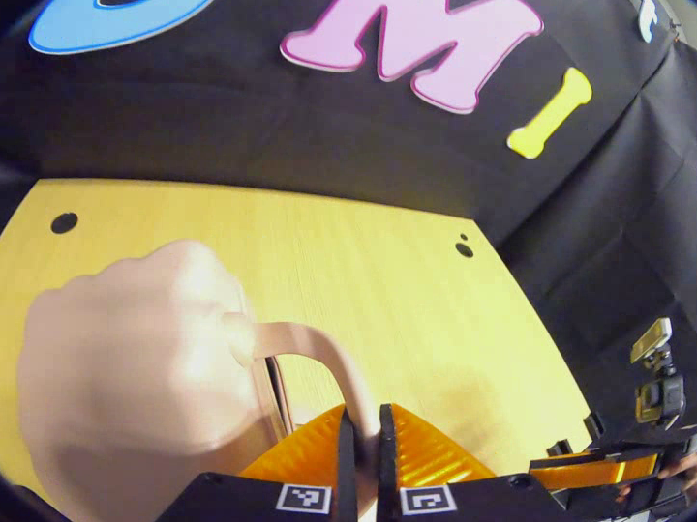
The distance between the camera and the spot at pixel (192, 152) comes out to 16.5 inches.
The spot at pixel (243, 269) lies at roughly 17.4 inches from the camera.
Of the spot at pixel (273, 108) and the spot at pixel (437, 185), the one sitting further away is the spot at pixel (437, 185).
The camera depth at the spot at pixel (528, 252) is 38.2 inches.
